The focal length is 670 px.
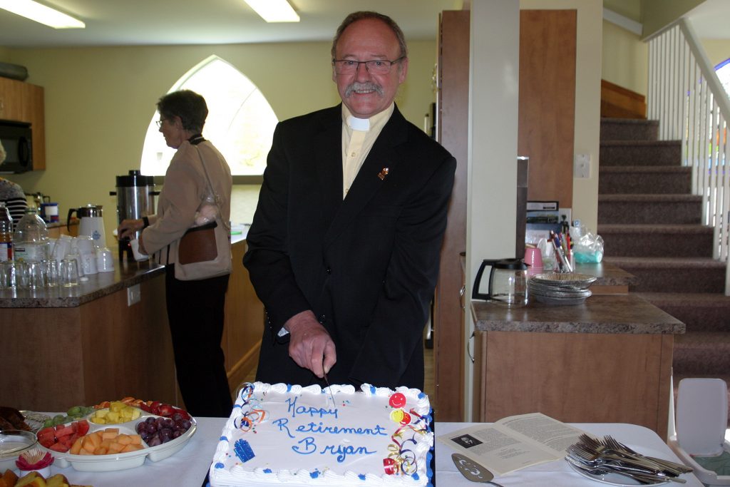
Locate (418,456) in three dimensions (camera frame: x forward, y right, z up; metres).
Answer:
(1.09, 0.09, -0.35)

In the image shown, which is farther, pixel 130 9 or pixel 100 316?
pixel 130 9

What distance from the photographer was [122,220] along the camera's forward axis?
3.55 metres

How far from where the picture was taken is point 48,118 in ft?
25.7

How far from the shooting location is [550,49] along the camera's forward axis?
12.2 ft

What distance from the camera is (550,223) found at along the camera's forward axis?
3729 mm

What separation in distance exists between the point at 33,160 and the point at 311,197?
7107 mm

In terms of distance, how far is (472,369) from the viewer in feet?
8.71

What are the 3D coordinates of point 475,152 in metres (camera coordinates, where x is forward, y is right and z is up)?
(2.55, 0.42, 0.35)

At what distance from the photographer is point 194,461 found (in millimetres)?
1279

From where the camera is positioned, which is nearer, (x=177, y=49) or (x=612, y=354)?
(x=612, y=354)

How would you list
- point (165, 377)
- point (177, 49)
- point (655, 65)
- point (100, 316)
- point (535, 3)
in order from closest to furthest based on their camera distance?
1. point (100, 316)
2. point (165, 377)
3. point (535, 3)
4. point (655, 65)
5. point (177, 49)

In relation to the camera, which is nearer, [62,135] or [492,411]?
[492,411]

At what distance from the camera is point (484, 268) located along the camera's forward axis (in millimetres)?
2533

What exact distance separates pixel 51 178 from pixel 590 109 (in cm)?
628

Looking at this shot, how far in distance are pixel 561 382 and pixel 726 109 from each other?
335 cm

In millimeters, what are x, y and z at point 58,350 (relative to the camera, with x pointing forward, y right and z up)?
(2559, -1180, -411)

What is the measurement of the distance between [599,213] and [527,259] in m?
2.60

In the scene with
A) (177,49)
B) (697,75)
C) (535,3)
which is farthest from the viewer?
(177,49)

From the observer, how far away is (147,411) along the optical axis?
143 centimetres

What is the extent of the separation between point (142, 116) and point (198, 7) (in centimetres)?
232

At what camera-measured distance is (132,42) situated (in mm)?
7395

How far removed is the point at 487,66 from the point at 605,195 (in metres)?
3.23
